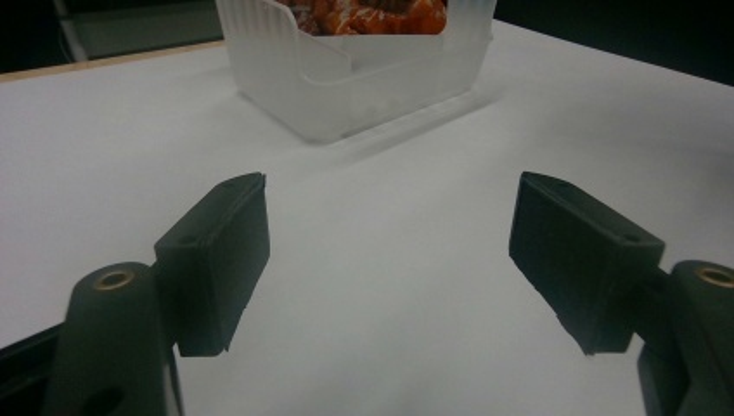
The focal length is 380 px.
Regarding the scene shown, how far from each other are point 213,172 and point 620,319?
9.54 inches

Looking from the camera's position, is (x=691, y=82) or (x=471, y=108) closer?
(x=471, y=108)

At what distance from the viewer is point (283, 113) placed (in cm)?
30.5

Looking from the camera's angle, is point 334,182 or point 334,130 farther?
point 334,130

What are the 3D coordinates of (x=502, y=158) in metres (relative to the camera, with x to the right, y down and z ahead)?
(0.110, -0.040, 0.305)

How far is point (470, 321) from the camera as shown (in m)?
0.182

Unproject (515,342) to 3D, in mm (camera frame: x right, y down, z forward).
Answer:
(69, 63, 175)

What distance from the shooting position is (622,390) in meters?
0.162

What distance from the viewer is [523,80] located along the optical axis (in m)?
0.450

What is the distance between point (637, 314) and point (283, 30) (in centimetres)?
25.4

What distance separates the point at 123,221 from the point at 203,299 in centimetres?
17.2

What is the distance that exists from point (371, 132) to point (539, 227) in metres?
0.239

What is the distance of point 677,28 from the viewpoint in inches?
21.45

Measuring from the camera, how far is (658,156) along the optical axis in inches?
13.11

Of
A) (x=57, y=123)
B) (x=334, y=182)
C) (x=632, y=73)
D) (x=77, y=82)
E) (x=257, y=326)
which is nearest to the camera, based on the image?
(x=257, y=326)

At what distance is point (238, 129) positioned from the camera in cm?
30.5

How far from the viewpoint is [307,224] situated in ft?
0.731

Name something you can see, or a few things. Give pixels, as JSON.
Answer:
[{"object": "clear tray", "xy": [362, 77]}]
